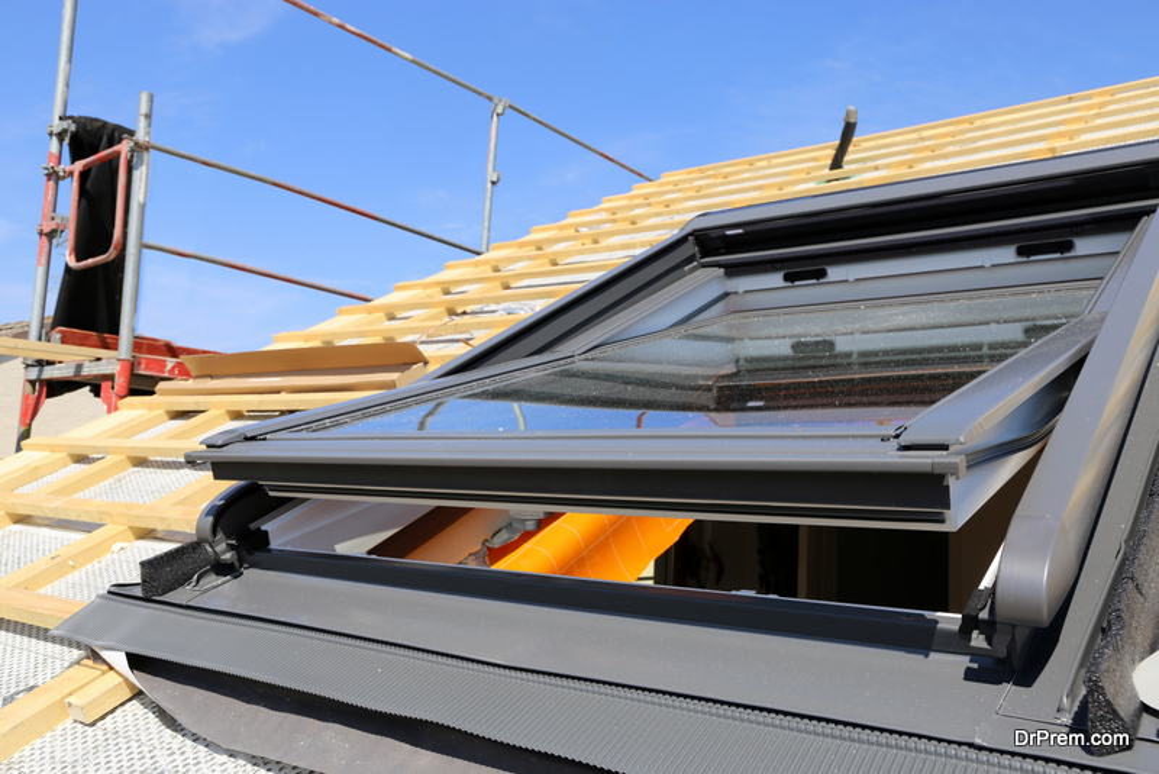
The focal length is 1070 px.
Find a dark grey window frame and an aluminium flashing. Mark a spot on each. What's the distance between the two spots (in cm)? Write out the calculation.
Dark grey window frame: at (690, 460), depth: about 91.1 cm
Aluminium flashing: at (587, 639), depth: about 98.3 cm
Gap in the image plane: about 19.0 cm
Depth gap = 98.3 - 91.1 = 7.2 cm
Straight-line distance = sqrt(gap in the image plane^2 + depth gap^2) = sqrt(19.0^2 + 7.2^2) = 20.3 cm
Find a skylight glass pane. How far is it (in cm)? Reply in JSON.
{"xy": [758, 371], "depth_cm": 136.2}
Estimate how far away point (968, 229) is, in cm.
162.5
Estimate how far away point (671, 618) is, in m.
0.988
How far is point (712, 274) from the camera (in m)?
1.835
